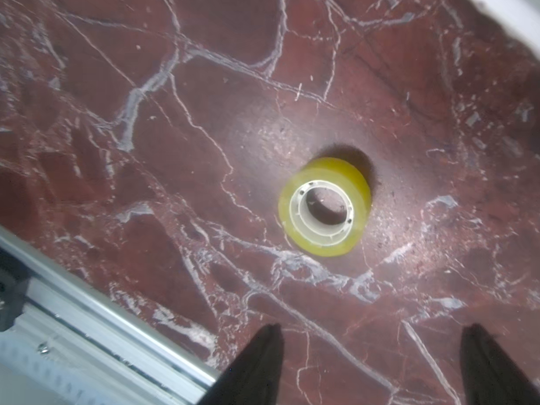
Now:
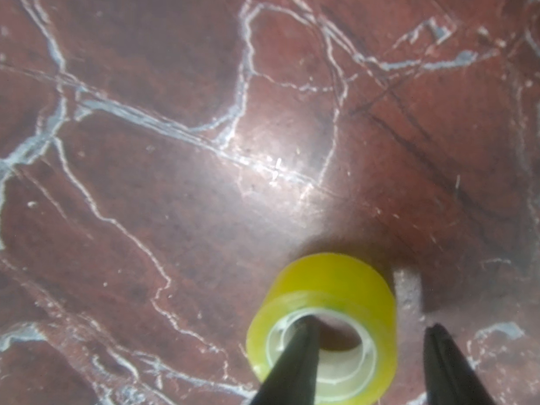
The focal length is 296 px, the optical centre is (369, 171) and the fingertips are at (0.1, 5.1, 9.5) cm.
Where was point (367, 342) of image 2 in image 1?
[349, 207]
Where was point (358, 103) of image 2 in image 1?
[346, 47]
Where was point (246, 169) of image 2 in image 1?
[281, 91]
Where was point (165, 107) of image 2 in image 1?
[235, 52]
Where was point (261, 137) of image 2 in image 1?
[290, 70]
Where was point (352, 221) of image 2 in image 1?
[345, 124]
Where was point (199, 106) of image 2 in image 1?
[255, 51]
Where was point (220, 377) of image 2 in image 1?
[261, 240]
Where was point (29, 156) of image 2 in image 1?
[154, 86]
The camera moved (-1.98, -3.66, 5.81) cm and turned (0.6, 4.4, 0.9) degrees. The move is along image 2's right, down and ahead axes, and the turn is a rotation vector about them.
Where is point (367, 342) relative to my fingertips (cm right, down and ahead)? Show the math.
In image 1: (349, 207)
Lens distortion: small
With the camera's turn undone = (349, 207) rotated by (-0.6, -4.4, -0.9) degrees = (327, 211)
Shift in y = 211 − 342 = -131 px
Pixels from centre = 211 − 171 = 40 px
Depth = (focal length × move down − pixels from centre × move ahead) / shift = (296 × (-3.66) − 40 × 5.81) / (-131) = (-1083.36 − 232.4) / (-131) = -1315.76 / (-131) = 10.0 cm
Right of the camera ≈ -0.1 cm
Down from the camera ≈ 5.4 cm
Offset = (right, down, depth) − fingertips = (-0.1, 5.4, 10.0) − (0.1, 5.1, 9.5) = (-0.2, 0.3, 0.5) cm
Between the fingers? yes
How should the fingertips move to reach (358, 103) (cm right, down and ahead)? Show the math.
In image 1: (346, 47)
Lens distortion: small, but non-square pixels can throw off triangulation
Depth by eye ≈ 8.6 cm
Right of the camera ≈ -0.3 cm
Down from the camera ≈ -1.8 cm
Offset = (right, down, depth) − fingertips = (-0.3, -1.8, 8.6) − (0.1, 5.1, 9.5) = (-0.4, -6.9, -0.9) cm
Between the fingers? no
